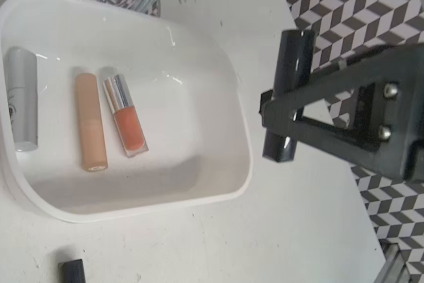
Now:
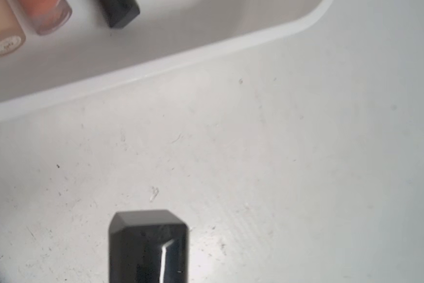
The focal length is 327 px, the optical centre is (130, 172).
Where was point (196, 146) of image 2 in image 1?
[165, 251]
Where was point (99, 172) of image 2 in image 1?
[107, 259]
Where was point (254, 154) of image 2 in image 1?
[197, 262]
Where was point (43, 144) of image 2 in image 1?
[77, 234]
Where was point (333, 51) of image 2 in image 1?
[244, 204]
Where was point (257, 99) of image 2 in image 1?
[201, 227]
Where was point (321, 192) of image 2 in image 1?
out of view
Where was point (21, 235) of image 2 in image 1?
out of view
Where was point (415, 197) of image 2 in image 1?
out of view
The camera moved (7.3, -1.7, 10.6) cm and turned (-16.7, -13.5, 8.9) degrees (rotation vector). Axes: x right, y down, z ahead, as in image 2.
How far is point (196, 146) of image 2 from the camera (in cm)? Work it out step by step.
Same point in image 1: (165, 251)
Lens distortion: small, but non-square pixels can throw off triangulation
Depth ~ 21.8 cm
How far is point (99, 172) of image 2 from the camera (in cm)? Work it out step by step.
Same point in image 1: (107, 259)
Lens distortion: small, but non-square pixels can throw off triangulation
Depth ~ 19.6 cm
